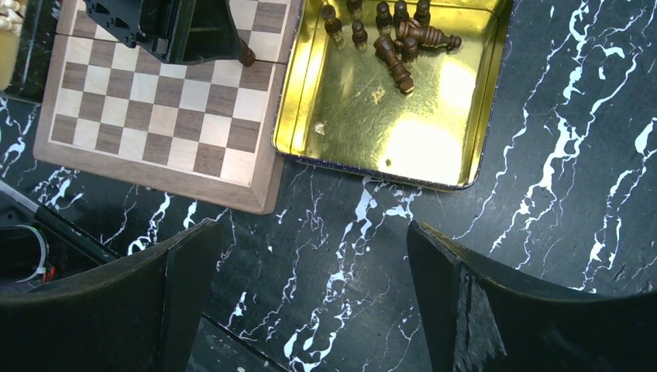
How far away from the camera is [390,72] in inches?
12.42

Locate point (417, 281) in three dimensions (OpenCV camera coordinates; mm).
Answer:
(35, 37, 134)

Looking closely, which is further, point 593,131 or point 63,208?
point 63,208

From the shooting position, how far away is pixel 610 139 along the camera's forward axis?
0.926ft

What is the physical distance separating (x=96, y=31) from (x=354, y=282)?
38.5 cm

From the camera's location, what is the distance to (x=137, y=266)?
0.302 ft

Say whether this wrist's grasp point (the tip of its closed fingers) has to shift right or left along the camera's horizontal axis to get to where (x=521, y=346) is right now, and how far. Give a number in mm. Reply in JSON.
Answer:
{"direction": "right", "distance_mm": 45}

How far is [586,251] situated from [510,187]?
8.0 centimetres

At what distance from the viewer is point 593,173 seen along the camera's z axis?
0.284m

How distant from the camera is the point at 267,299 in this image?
338 mm

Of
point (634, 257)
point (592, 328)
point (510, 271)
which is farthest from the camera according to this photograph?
point (634, 257)

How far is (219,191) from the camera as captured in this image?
327 mm

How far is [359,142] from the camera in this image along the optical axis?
32.1 cm

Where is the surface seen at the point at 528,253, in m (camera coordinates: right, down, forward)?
(0.174, 0.056, 0.291)

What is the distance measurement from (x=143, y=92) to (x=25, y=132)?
195mm

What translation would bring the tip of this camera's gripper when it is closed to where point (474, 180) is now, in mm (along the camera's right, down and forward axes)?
(116, -25, 100)

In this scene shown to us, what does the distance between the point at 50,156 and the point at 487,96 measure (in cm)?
45.5

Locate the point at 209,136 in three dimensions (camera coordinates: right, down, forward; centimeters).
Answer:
(-11.8, -5.2, 33.1)

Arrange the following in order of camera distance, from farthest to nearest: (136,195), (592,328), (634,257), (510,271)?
(136,195) → (634,257) → (510,271) → (592,328)

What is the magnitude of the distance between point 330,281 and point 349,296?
0.022 metres

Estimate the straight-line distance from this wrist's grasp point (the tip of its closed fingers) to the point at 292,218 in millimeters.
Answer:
190

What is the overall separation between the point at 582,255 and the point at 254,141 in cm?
30.7

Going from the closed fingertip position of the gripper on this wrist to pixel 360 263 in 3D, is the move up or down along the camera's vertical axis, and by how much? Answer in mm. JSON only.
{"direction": "down", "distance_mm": 53}

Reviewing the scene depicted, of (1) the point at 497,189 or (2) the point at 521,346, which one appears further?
(1) the point at 497,189

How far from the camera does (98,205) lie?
385 millimetres

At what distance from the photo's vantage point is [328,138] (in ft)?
1.073

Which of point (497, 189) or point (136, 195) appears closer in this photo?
point (497, 189)
